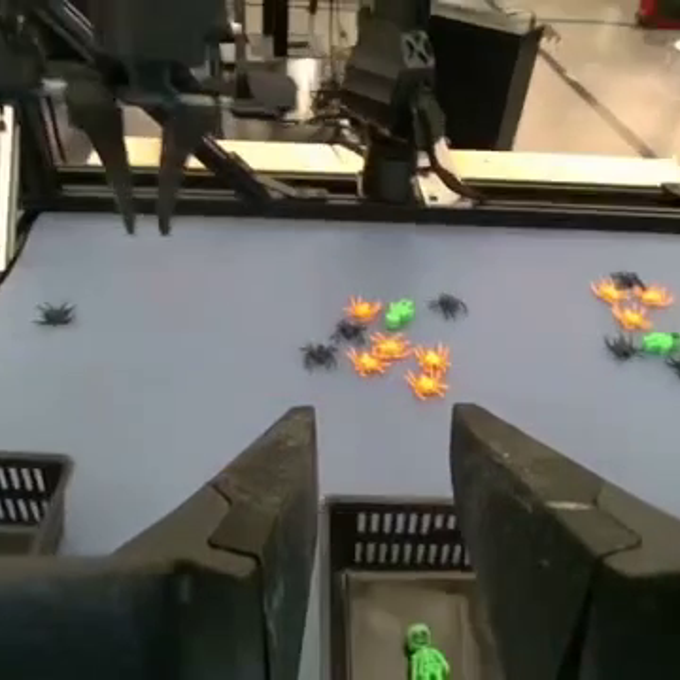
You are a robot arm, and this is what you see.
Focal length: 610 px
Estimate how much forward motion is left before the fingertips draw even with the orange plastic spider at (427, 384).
12.5 in

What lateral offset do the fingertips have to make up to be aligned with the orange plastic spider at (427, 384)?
2.6 in right

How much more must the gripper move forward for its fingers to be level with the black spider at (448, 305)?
16.0 in

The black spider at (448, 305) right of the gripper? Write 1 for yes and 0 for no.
1

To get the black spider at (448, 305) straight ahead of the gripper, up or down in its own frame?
down

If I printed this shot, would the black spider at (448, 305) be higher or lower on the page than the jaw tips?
higher

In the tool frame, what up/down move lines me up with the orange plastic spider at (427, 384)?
5.4 in down

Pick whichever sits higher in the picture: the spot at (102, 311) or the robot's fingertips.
the spot at (102, 311)

